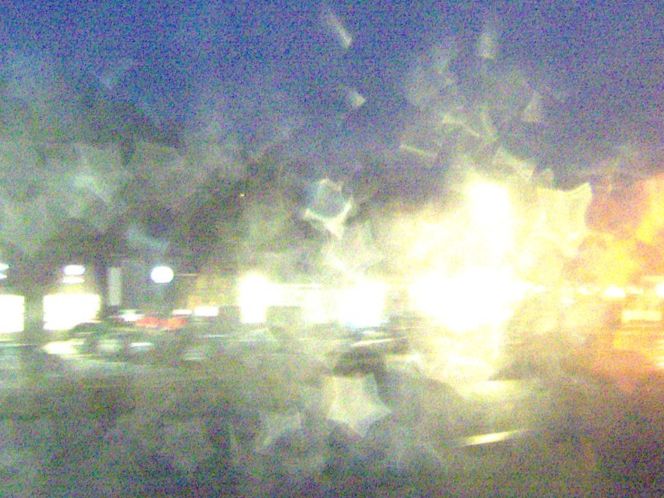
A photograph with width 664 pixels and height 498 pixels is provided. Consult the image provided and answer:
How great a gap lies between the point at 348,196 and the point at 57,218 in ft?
58.5

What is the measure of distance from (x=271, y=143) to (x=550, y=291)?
32.4 metres

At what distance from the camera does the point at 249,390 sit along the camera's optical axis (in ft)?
30.4

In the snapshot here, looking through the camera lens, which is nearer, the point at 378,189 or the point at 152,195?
the point at 152,195

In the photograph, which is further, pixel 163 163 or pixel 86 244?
pixel 163 163

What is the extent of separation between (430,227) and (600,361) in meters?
30.5

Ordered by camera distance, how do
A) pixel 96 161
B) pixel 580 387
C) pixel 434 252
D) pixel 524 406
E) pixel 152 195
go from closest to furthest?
pixel 524 406 → pixel 580 387 → pixel 96 161 → pixel 152 195 → pixel 434 252

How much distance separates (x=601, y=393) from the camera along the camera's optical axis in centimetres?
888

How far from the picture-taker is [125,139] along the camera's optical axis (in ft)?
96.4

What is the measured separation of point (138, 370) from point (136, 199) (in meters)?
18.5

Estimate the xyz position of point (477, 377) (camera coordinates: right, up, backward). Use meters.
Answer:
(2.17, -1.85, -11.49)

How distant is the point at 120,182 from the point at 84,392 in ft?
75.8

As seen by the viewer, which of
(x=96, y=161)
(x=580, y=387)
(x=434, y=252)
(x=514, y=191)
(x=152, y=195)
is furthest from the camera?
(x=514, y=191)

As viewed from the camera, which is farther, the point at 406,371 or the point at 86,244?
the point at 86,244

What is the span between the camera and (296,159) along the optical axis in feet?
123

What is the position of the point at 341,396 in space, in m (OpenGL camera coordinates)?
(0.10, -1.61, -8.46)

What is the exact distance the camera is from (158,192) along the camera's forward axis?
3685 centimetres

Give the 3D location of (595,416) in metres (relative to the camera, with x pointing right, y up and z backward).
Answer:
(2.52, -1.55, -7.44)

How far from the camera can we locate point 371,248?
1672 inches

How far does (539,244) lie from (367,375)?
47.8m

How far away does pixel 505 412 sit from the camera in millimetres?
7644

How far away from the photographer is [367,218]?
4220 centimetres

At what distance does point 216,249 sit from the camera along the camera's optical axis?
36.6 meters
